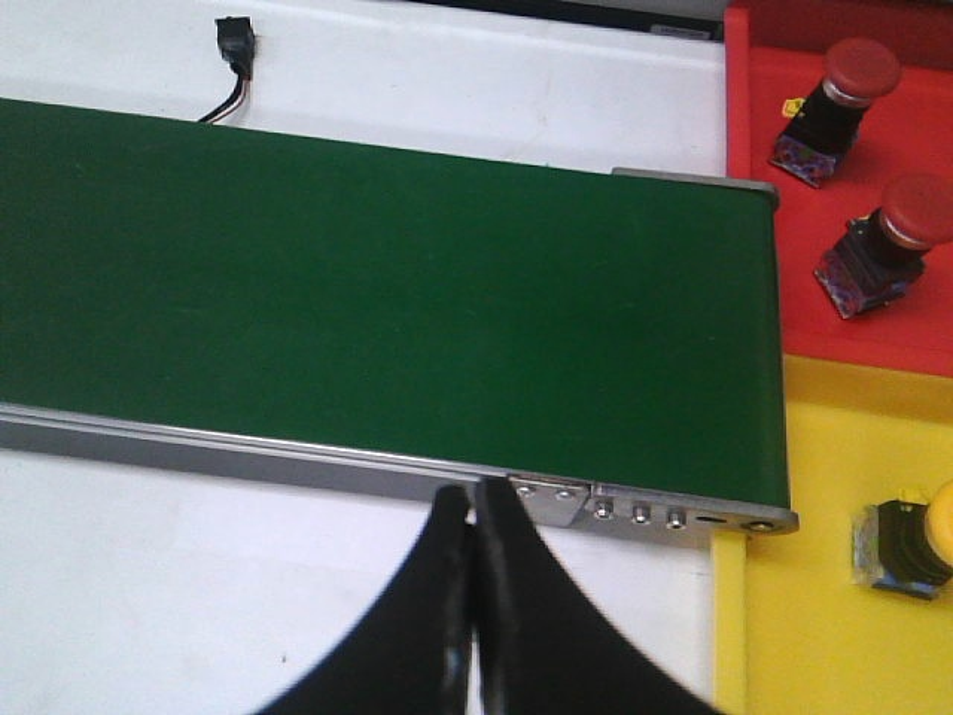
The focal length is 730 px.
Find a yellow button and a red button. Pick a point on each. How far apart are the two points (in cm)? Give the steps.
Yellow button: at (941, 507), depth ≈ 27.9 cm
Red button: at (861, 67), depth ≈ 36.6 cm
Offset in the image plane ≈ 19.8 cm
Depth offset = 36.6 - 27.9 = 8.7 cm
Distance = sqrt(offset in the image plane^2 + depth offset^2) = sqrt(19.8^2 + 8.7^2) = 21.6 cm
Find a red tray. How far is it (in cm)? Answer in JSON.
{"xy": [776, 37], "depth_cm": 46.7}
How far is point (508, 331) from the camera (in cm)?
31.0
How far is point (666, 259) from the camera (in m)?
0.327
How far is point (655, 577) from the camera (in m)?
0.336
